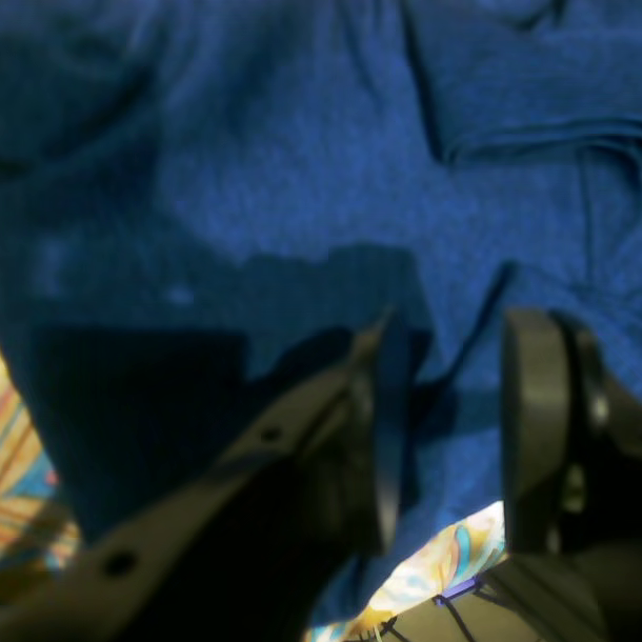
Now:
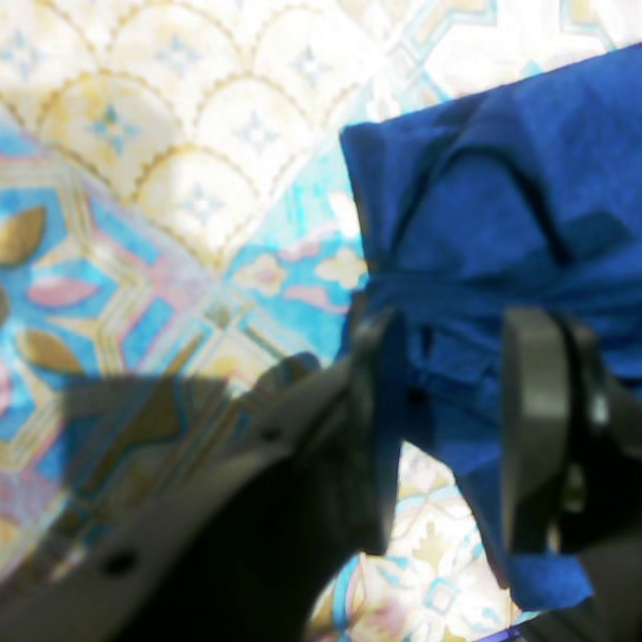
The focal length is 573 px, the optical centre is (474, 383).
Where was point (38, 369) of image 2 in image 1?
out of view
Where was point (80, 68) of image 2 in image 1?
out of view
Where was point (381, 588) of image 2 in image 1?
hidden
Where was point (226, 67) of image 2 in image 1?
out of view
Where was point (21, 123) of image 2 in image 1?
out of view
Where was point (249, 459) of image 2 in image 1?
on the gripper
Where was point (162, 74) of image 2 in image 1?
out of view
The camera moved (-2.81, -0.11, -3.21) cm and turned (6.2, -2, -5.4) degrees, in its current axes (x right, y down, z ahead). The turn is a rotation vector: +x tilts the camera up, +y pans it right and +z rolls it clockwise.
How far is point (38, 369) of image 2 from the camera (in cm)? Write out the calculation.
In image 1: out of view, so can't triangulate
Depth by eye ~ 16.2 cm
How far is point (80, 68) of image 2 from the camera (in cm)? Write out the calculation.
In image 1: out of view, so can't triangulate
Depth by eye ~ 15.7 cm
